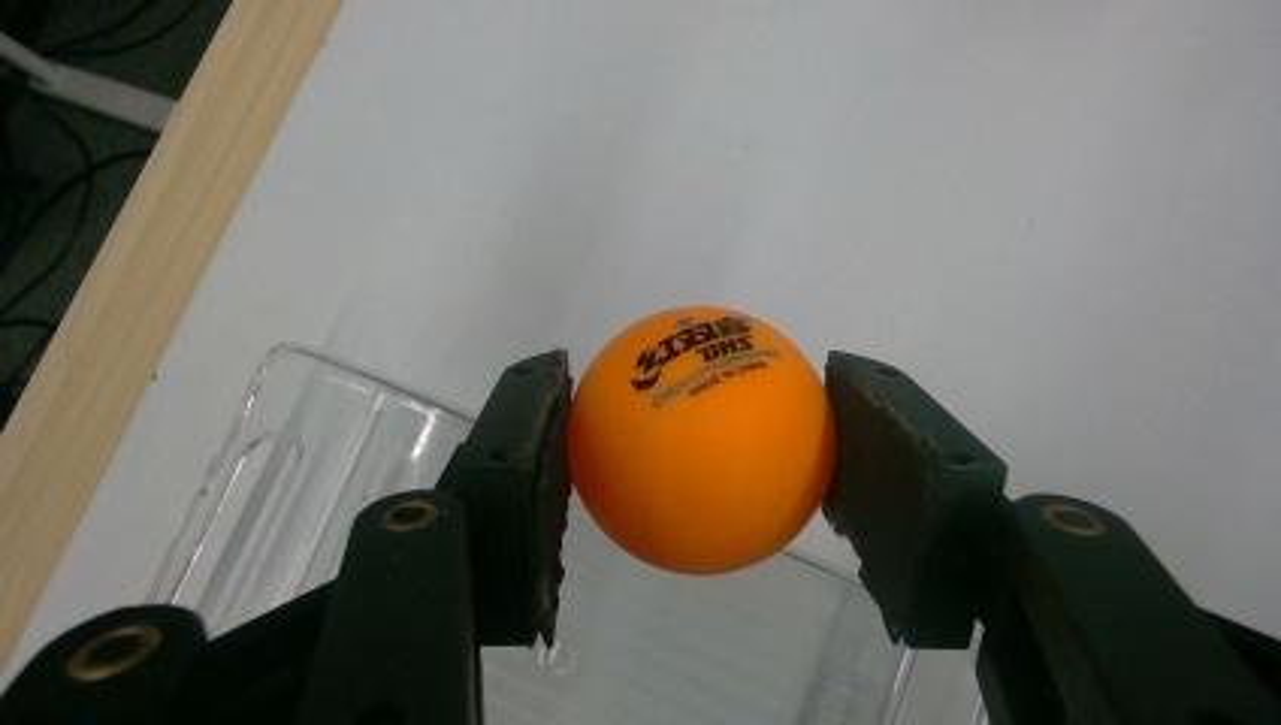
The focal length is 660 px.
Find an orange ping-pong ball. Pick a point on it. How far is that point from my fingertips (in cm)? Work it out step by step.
Where the fingertips would meet: at (696, 406), depth ~ 11.4 cm
Orange ping-pong ball: at (702, 442), depth ~ 7.6 cm
Ahead = object depth - fingertip depth = 7.6 - 11.4 = -3.8 cm
Right of the fingertips ~ -0.2 cm
Down from the fingertips ~ 0.2 cm
Total distance = sqrt(ahead**2 + right**2 + down**2) = sqrt((-3.8)**2 + (-0.2)**2 + 0.2**2) = 3.8 cm
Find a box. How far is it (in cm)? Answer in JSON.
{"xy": [285, 466], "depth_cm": 32.0}
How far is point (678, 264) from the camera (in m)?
0.305
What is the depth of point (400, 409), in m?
0.313
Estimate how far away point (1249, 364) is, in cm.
25.5
